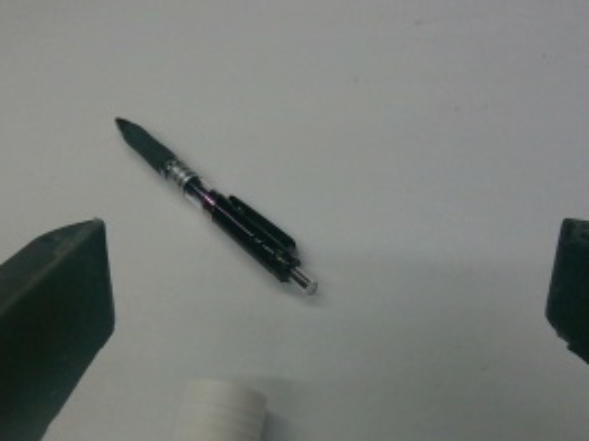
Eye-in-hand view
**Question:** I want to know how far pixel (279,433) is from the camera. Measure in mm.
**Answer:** Its depth is about 150 millimetres.

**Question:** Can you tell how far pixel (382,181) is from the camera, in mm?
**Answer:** Roughly 195 millimetres.

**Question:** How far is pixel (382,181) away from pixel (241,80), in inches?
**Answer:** Somewhere around 4.1 inches.

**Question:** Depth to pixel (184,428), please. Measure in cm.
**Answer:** The camera is 13.4 centimetres from pixel (184,428).

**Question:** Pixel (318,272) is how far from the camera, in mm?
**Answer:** Around 178 millimetres.

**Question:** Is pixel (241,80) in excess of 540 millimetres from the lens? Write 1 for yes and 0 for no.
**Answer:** 0

